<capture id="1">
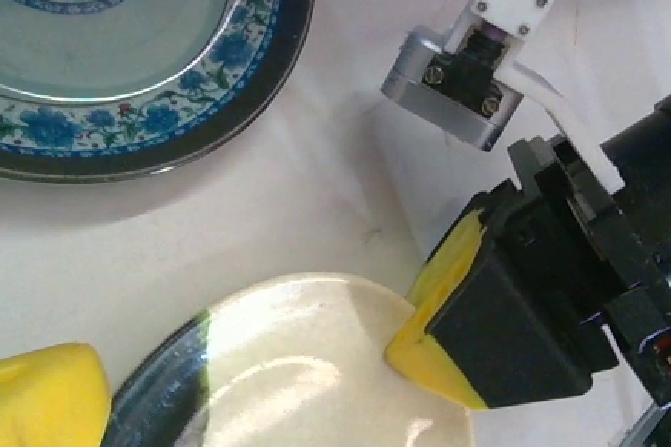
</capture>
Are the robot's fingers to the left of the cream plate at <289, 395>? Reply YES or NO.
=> NO
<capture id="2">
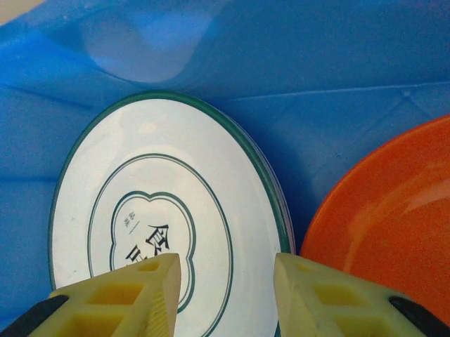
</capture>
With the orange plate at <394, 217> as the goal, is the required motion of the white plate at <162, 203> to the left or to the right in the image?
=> right
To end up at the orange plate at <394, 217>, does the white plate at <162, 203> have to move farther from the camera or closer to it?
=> closer
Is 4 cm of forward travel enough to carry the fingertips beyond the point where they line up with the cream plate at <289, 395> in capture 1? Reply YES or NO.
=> NO
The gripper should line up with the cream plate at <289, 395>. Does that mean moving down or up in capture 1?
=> down
